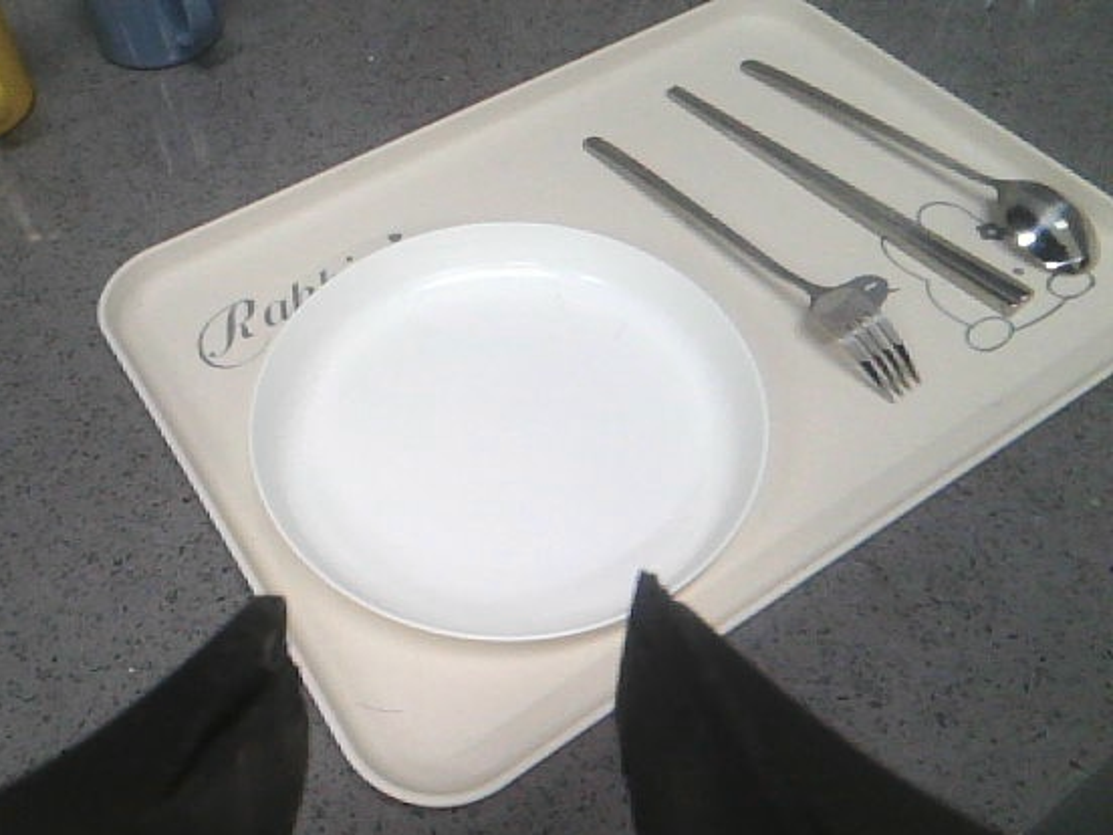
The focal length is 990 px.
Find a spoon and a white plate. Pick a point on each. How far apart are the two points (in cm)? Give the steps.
Spoon: pixel (1035, 220), depth: about 41.1 cm
White plate: pixel (511, 418), depth: about 37.0 cm
Gap in the image plane: about 23.3 cm
Depth gap = 41.1 - 37.0 = 4.1 cm
Total distance = sqrt(gap in the image plane^2 + depth gap^2) = sqrt(23.3^2 + 4.1^2) = 23.7 cm
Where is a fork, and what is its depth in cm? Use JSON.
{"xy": [845, 313], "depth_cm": 38.1}
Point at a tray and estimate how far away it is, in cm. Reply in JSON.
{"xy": [438, 717], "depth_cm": 30.7}
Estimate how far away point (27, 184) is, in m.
0.47
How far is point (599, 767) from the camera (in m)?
0.30
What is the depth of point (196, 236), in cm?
42.4
